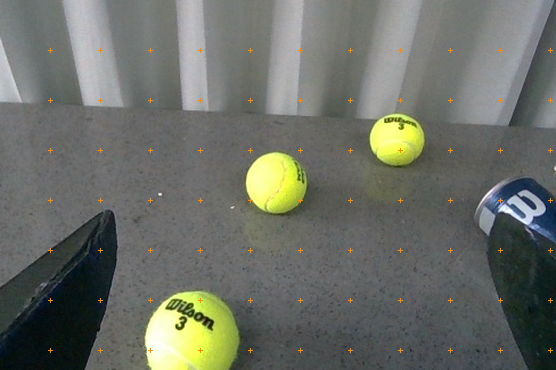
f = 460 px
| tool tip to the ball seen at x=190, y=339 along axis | 12.2 centimeters |
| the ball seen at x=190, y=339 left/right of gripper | left |
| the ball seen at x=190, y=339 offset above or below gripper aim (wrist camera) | down 20.8 centimeters |
